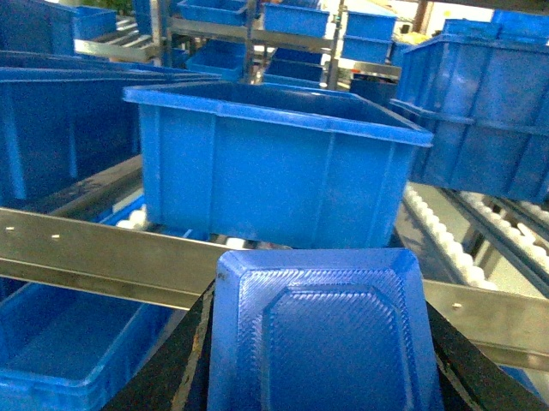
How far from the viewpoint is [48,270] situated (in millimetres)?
428

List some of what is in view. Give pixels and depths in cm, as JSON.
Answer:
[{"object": "steel rail", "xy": [95, 252], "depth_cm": 40.6}]

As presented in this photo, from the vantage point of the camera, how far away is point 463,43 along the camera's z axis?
0.704m

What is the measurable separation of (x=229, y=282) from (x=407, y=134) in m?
0.332

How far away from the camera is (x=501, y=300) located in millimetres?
380

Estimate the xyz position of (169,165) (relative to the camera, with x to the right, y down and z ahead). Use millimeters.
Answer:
(-134, -58, 415)

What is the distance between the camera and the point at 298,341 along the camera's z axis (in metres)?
0.066

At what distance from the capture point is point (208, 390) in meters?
0.066

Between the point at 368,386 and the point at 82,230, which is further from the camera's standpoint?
the point at 82,230

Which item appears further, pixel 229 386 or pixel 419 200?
pixel 419 200

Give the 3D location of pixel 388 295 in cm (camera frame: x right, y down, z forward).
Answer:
(2.1, 1.6, 6.9)

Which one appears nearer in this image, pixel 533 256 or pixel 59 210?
pixel 59 210

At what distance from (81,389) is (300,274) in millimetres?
741

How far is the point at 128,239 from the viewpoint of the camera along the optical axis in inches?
15.61

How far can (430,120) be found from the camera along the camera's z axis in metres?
0.778

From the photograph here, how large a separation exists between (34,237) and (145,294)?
0.472 ft

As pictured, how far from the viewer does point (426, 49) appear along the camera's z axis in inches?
30.90

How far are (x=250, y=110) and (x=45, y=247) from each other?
29.6cm
